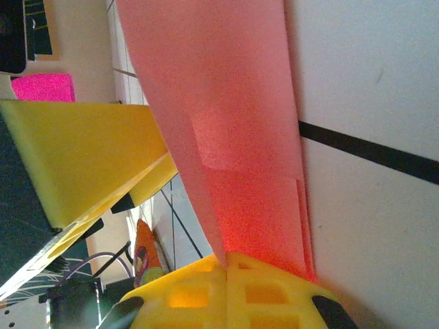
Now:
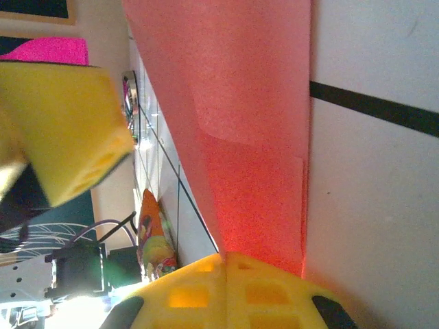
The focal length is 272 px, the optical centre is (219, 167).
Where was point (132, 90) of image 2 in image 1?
hidden
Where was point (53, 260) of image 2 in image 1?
[48, 300]
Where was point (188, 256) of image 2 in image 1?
hidden
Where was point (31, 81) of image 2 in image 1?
moved
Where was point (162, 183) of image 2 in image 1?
[156, 213]
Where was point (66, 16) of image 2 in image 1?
[50, 53]
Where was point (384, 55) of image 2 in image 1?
[360, 100]
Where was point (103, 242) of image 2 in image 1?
[98, 277]
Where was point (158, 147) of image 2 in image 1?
hidden
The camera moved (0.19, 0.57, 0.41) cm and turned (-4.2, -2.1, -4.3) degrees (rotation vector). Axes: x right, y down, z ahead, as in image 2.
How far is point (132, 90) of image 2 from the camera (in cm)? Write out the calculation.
Match in image 1: hidden, so can't triangulate
Depth by eye ≈ 46.3 cm
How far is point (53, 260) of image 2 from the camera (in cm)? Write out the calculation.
Match in image 1: (48, 300)
Lens distortion: small
Without the rotation = (48, 300) rotated by (4.2, 2.1, 4.3) degrees = (58, 262)
Disparity in x = 58 - 53 = 5 px, too small to triangulate
Depth by eye ≈ 38.8 cm
